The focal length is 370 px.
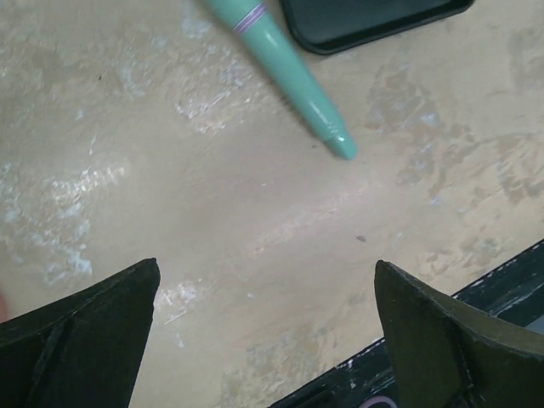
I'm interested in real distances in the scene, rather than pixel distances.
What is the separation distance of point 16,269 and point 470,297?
0.542 meters

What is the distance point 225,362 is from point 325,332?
123 millimetres

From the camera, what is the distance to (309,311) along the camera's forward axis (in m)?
0.433

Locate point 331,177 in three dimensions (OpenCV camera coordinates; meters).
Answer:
(0.068, -0.030, 0.413)

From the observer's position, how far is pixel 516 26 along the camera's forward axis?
0.450 meters

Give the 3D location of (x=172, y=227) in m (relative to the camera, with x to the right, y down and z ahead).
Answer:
(-0.101, 0.024, 0.373)

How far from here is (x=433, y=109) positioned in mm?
435

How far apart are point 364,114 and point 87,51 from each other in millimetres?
283

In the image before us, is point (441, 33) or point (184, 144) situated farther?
point (441, 33)

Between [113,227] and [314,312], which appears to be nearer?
[113,227]

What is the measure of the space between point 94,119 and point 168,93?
7.1 centimetres

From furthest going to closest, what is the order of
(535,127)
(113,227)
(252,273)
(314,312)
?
(535,127) → (314,312) → (252,273) → (113,227)

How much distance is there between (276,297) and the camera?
16.45 inches

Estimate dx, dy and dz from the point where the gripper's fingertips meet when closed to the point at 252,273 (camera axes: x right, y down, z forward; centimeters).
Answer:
(-1.9, 5.1, 25.7)

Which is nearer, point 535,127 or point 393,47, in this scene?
point 393,47

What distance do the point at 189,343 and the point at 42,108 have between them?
0.886ft

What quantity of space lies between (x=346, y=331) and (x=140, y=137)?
1.076ft

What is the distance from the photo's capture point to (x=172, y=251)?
0.377 m

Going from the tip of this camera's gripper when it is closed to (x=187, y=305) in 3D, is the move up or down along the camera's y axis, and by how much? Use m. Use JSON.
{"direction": "down", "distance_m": 0.082}

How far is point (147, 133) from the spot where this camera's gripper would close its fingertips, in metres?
0.253

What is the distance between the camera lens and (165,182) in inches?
14.35

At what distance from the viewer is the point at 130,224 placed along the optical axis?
362mm

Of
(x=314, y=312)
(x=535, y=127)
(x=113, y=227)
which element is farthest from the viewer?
(x=535, y=127)

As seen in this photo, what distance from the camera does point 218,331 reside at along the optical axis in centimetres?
40.5

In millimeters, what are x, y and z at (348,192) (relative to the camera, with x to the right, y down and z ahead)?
(90, -13, 422)

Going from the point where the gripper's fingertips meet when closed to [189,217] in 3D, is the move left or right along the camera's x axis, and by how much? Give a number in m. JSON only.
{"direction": "left", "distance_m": 0.081}

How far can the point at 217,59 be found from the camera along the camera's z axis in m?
0.359
